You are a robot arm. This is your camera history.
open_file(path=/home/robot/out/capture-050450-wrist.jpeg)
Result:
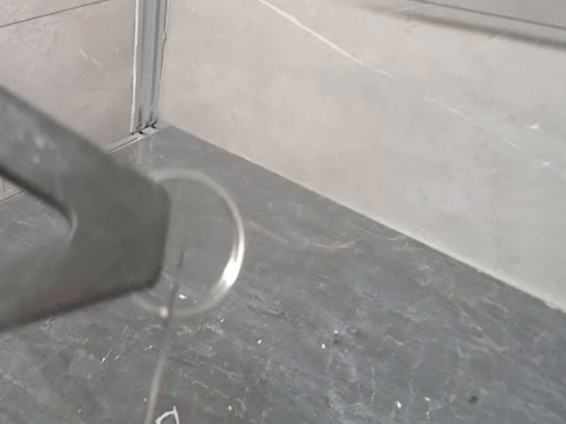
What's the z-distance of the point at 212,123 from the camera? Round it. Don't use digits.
eighty centimetres
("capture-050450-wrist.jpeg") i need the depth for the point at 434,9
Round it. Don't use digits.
sixty-one centimetres
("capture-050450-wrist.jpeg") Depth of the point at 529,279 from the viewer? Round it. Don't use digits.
sixty-six centimetres
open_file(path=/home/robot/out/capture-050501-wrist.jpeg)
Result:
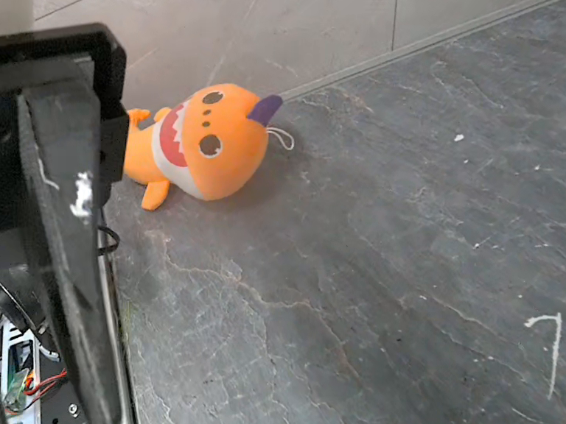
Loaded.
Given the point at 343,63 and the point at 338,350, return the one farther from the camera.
the point at 343,63
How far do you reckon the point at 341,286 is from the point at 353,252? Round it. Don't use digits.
four centimetres
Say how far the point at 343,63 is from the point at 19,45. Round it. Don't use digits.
seventy centimetres
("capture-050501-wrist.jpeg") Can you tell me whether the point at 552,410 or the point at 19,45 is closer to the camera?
the point at 19,45
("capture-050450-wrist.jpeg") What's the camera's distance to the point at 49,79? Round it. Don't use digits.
sixty-six centimetres
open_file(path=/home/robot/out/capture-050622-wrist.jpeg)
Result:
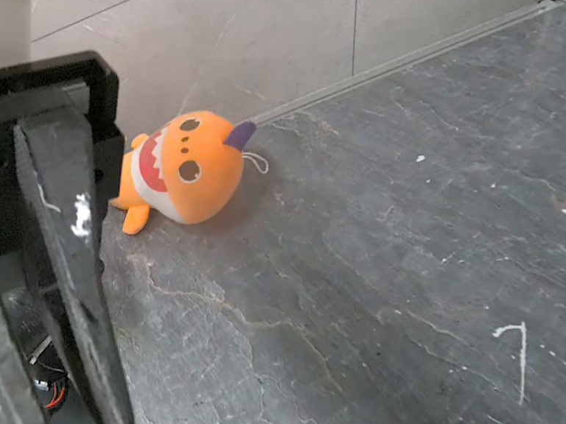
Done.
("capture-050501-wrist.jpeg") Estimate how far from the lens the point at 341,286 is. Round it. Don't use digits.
forty-nine centimetres
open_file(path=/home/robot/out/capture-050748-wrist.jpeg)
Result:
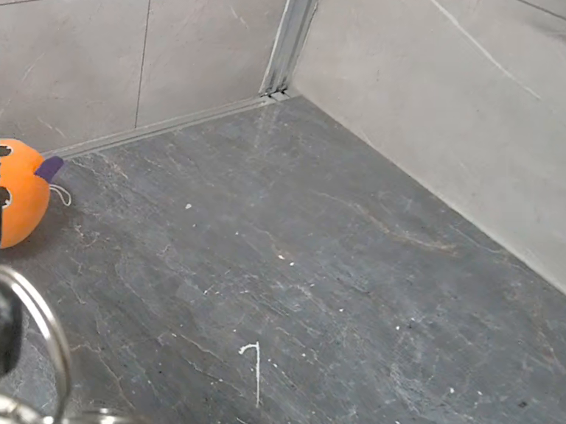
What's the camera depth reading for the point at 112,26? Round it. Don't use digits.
sixty-nine centimetres
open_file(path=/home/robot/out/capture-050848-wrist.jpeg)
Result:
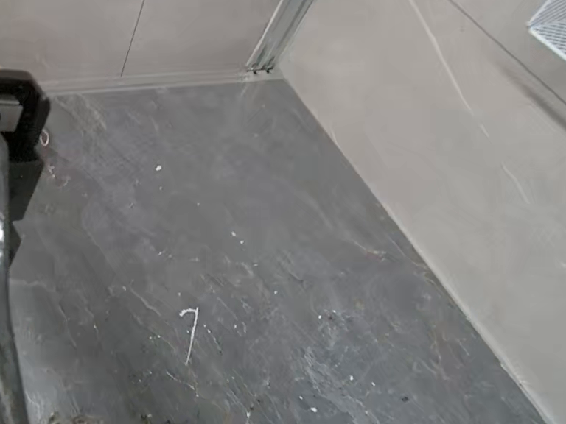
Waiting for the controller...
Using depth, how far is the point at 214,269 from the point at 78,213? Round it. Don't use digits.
eighteen centimetres
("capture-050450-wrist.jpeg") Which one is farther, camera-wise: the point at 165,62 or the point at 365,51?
the point at 165,62
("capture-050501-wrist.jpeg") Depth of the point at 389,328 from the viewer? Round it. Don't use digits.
forty-seven centimetres
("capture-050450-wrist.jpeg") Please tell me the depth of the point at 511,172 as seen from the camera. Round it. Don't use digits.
sixty-three centimetres
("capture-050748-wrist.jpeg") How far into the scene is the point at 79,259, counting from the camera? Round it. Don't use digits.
fifty-three centimetres
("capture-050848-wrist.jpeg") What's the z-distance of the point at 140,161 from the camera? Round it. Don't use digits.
sixty-six centimetres
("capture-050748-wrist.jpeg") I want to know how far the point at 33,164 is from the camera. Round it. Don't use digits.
forty-nine centimetres
